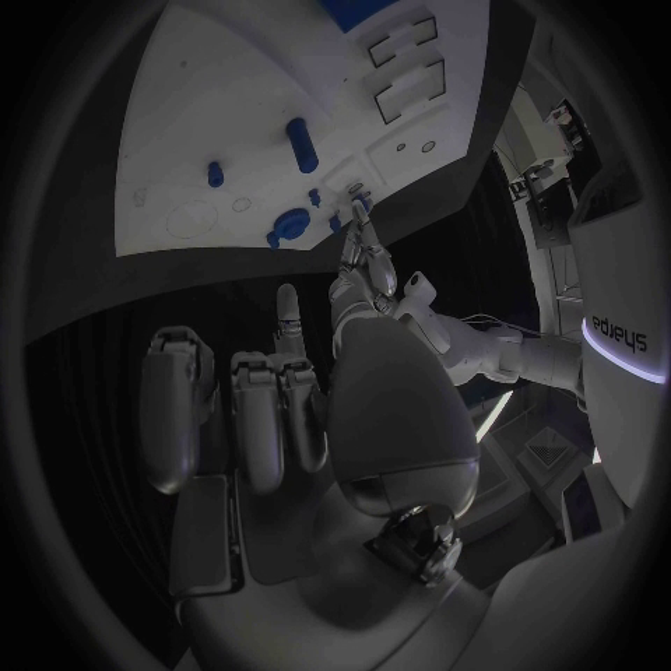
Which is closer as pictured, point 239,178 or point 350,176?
point 239,178

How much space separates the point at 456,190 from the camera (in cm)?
38.7

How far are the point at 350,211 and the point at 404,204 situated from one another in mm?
164

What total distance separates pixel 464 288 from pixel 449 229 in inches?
14.49

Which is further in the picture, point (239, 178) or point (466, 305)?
point (466, 305)

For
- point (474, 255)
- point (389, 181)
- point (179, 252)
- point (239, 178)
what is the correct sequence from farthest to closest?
point (474, 255)
point (389, 181)
point (179, 252)
point (239, 178)

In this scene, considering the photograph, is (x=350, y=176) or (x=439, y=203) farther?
(x=439, y=203)

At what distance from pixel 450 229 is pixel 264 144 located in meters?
1.480

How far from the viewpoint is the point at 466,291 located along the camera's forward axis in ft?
3.794

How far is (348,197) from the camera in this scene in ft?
0.909

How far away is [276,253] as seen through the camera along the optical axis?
1.285 ft

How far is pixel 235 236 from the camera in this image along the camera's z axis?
253 millimetres

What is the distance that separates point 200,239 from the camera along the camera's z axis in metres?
0.211

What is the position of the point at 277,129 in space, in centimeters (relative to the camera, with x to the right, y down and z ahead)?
(-4.4, -13.3, 11.3)

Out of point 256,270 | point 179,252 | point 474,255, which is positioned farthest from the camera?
point 474,255

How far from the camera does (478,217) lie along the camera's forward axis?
40.00 inches

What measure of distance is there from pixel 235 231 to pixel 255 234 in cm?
3.9

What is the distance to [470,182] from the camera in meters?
0.348

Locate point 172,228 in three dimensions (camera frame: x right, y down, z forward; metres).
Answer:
(-0.185, -0.099, 0.159)

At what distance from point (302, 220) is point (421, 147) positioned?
20.1 centimetres

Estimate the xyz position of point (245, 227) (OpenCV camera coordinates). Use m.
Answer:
(-0.127, -0.127, 0.243)

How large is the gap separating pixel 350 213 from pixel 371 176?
0.346ft

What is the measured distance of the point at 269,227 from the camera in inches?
10.85
